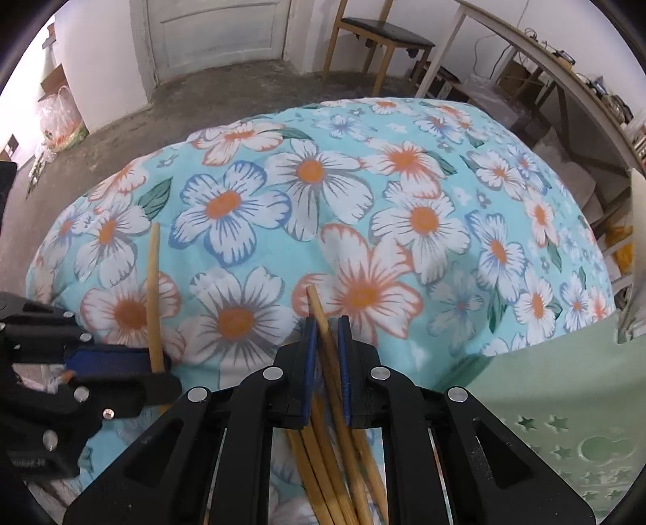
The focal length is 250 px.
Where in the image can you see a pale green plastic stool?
[545,404]

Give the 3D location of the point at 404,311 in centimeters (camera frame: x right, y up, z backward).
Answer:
(3.8, -2.3, -12.2)

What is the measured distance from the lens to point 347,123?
0.183 meters

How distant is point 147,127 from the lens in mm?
758

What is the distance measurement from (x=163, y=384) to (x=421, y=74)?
1639 millimetres

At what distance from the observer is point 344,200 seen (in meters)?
0.131

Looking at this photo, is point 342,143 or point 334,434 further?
point 342,143

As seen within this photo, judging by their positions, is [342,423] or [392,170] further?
[392,170]

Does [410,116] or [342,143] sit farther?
[410,116]

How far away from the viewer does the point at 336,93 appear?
1.019 meters

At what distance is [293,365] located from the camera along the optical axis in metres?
0.082

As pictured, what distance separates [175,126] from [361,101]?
98.3 centimetres

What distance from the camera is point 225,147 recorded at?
0.469ft

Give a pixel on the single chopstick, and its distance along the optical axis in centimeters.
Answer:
[154, 295], 10.5 centimeters

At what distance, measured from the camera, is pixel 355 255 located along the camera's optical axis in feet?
0.403

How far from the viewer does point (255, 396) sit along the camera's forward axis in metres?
0.064

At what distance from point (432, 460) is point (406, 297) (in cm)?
9.0

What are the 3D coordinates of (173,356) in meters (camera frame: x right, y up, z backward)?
(-0.076, -0.044, -0.098)

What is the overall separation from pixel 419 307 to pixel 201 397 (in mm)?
112
